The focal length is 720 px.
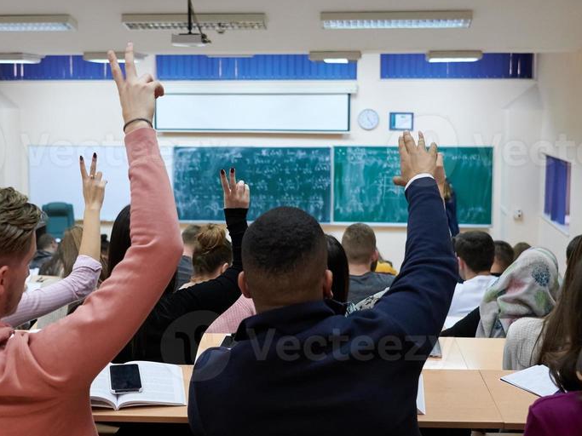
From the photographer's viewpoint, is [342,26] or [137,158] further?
[342,26]

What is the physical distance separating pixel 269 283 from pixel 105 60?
7.20m

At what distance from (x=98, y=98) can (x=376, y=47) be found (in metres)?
4.47

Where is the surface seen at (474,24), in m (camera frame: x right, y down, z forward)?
(1.69, -1.80, 6.64)

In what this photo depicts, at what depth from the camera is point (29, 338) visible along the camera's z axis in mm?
1214

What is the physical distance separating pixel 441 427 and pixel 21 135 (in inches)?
378

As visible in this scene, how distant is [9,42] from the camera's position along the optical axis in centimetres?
744

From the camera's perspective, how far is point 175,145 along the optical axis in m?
9.89

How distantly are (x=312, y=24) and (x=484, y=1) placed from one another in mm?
1582

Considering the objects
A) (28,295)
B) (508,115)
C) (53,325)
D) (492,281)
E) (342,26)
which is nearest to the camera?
(53,325)

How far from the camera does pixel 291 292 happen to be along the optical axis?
53.6 inches

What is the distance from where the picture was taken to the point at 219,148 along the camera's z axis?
32.4 ft

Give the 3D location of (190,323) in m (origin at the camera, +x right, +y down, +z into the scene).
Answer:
(-0.32, 0.33, 2.25)

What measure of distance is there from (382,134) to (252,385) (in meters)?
8.59

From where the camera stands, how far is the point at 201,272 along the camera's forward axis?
108 inches

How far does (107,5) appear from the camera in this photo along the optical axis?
623 cm

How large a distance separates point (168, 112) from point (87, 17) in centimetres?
332

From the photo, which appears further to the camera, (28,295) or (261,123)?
(261,123)

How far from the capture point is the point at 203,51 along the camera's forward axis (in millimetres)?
7944

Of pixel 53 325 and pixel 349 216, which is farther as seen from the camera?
pixel 349 216

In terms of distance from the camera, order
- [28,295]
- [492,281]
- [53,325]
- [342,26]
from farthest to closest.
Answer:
[342,26] → [492,281] → [28,295] → [53,325]

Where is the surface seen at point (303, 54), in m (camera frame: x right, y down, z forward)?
(0.16, -2.19, 9.51)

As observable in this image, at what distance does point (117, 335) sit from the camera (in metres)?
1.17
